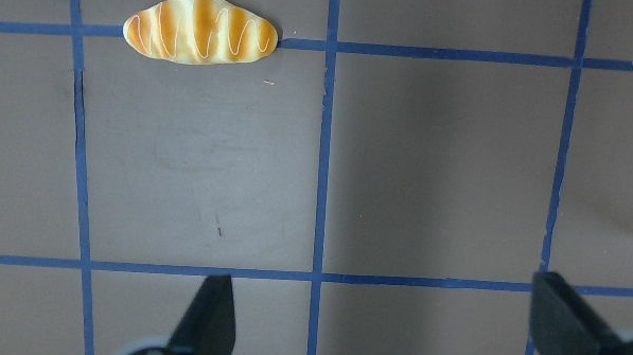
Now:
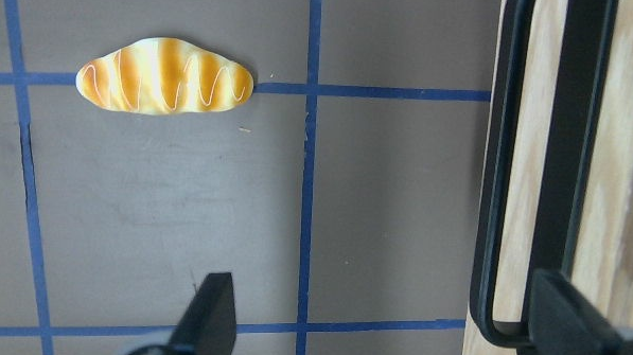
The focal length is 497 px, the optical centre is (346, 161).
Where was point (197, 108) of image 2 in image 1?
[226, 58]
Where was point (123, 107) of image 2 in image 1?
[162, 54]
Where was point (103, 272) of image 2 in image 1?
[138, 211]
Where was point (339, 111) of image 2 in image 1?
[357, 68]
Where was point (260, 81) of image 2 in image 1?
[284, 37]
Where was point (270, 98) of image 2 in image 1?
[293, 53]
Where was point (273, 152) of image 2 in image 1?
[294, 104]
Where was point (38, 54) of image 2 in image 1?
[93, 9]
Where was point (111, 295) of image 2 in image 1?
[145, 233]
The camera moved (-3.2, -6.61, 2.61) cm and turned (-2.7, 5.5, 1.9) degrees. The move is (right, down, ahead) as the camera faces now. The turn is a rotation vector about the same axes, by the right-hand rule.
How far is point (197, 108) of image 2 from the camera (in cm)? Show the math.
Match in image 1: (226, 58)
Lens distortion: small
Corrected for the turn = (226, 58) rotated by (2.7, -5.5, -1.9) degrees = (169, 35)
Parallax in y = 35 - 108 = -73 px
Pixels from centre = 35 - 161 = -126 px
Depth = (focal length * move down - pixels from centre * move ahead) / parallax = (497 * (-6.61) - (-126) * 2.61) / (-73) = (-3285.17 - (-328.86)) / (-73) = -2956.31 / (-73) = 40.5 cm
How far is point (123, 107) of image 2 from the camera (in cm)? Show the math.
Match in image 1: (162, 54)
Lens distortion: small
Corrected for the turn = (162, 54) rotated by (2.7, -5.5, -1.9) degrees = (99, 31)
Parallax in y = 31 - 107 = -76 px
Pixels from centre = 31 - 161 = -130 px
Depth = (focal length * move down - pixels from centre * move ahead) / parallax = (497 * (-6.61) - (-130) * 2.61) / (-76) = (-3285.17 - (-339.3)) / (-76) = -2945.87 / (-76) = 38.8 cm
